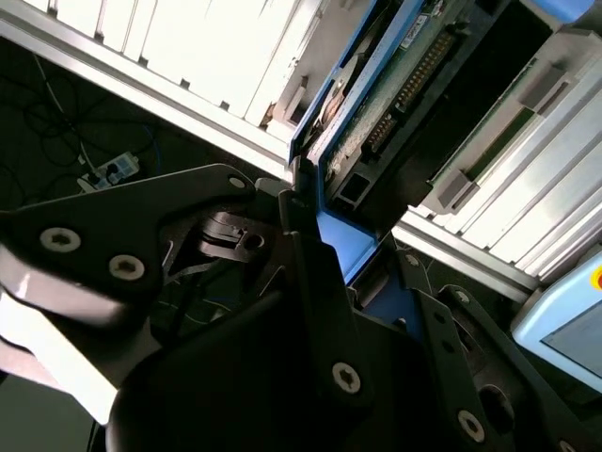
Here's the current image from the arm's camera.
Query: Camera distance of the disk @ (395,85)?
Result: It's roughly 119 millimetres from the lens.
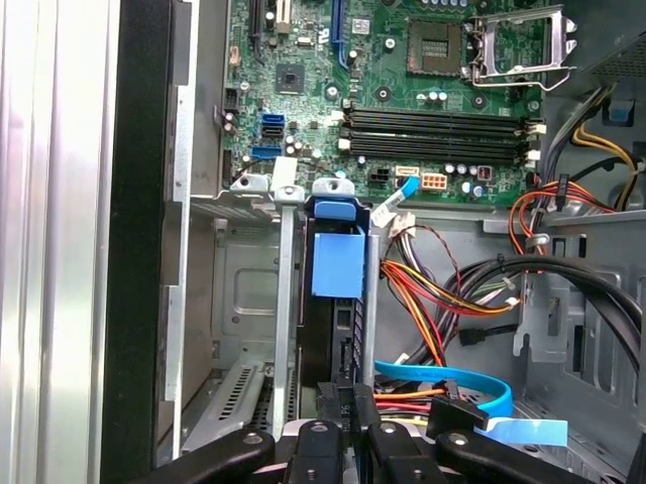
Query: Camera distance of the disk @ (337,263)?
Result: It's roughly 163 millimetres from the lens.
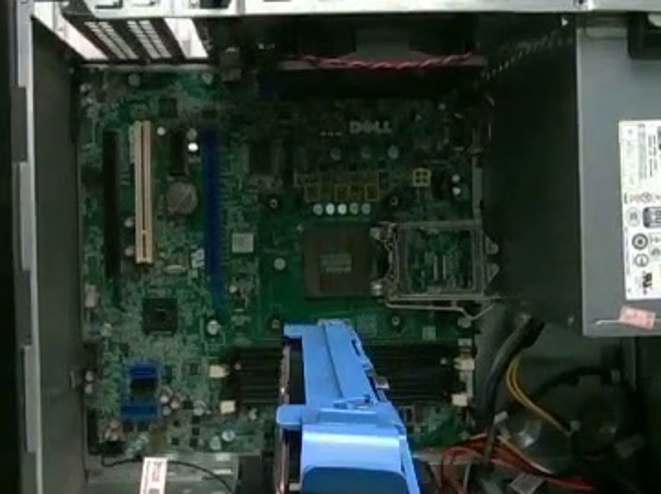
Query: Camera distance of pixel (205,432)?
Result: It's roughly 453 millimetres from the lens.
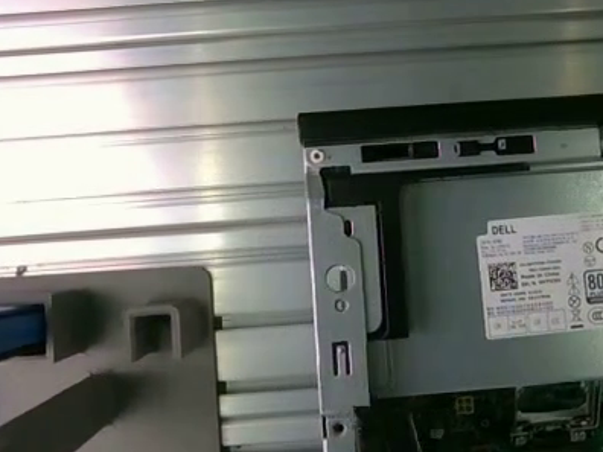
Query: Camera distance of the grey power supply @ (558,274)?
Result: It's roughly 212 millimetres from the lens.
